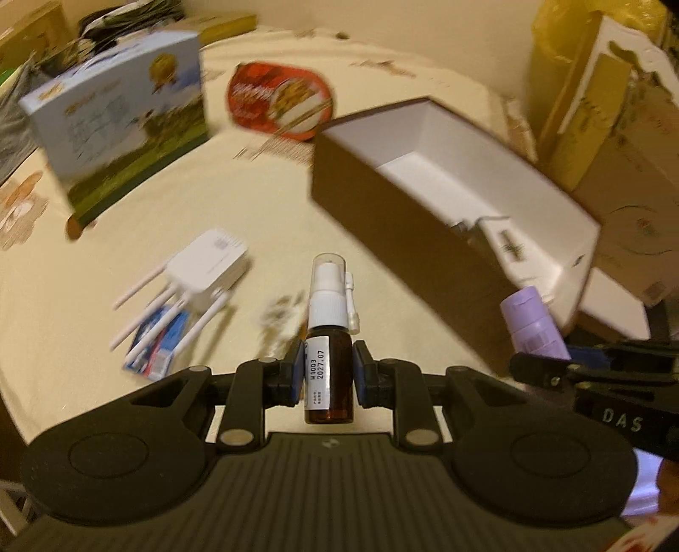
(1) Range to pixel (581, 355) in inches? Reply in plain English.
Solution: Somewhere near 5.9 inches.
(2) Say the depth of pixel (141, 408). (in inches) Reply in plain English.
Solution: I'd estimate 2.5 inches.
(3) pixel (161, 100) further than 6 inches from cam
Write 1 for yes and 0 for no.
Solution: 1
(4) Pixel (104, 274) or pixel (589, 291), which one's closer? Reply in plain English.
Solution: Going with pixel (104, 274).
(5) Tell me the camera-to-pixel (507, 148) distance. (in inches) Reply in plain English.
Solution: It's 15.6 inches away.
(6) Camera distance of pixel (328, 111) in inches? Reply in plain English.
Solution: It's 18.8 inches away.
